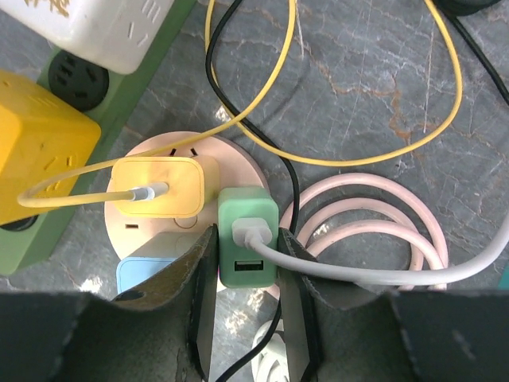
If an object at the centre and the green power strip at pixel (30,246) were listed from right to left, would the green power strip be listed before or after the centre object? After
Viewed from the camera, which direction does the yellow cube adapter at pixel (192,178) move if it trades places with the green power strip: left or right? Left
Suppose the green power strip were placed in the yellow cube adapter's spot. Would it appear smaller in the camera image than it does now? No
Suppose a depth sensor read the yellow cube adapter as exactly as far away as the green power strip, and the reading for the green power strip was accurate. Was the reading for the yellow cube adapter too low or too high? Too high
